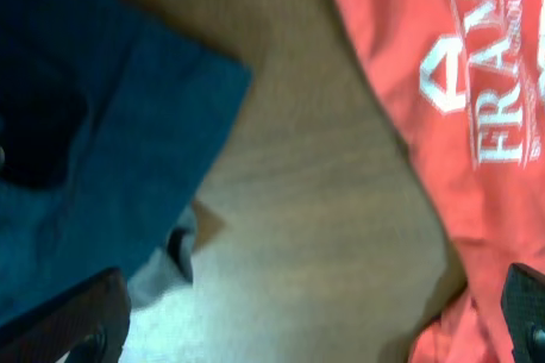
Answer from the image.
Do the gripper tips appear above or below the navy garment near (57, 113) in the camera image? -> Below.
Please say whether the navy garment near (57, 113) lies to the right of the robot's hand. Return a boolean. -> False
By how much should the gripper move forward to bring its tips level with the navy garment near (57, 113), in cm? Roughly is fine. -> 9 cm.
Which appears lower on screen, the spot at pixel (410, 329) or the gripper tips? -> The spot at pixel (410, 329).
